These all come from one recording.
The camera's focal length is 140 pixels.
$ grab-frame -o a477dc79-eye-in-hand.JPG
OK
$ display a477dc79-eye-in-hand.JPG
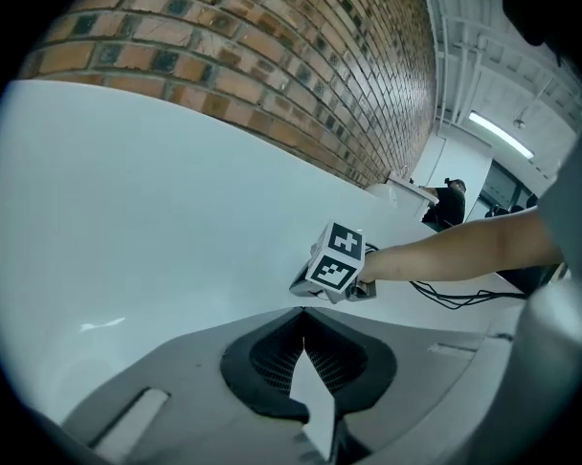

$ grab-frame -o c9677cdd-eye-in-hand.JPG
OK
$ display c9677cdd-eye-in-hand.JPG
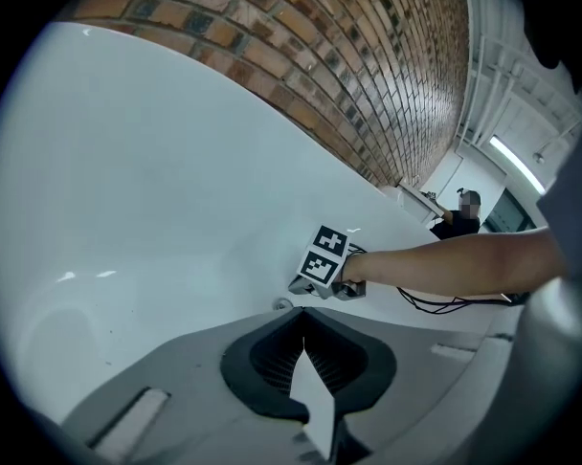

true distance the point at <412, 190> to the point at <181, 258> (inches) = 64.4
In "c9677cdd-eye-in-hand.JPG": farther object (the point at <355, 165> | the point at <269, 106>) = point at <355, 165>
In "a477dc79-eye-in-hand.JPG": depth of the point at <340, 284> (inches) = 7.7
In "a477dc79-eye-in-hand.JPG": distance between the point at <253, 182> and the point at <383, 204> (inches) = 15.9
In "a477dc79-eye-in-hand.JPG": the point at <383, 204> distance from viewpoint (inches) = 16.5
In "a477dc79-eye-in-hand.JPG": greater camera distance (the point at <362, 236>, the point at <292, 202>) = point at <292, 202>
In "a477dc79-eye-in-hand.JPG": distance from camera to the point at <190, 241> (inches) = 10.9
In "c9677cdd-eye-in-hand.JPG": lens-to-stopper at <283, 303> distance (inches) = 16.2
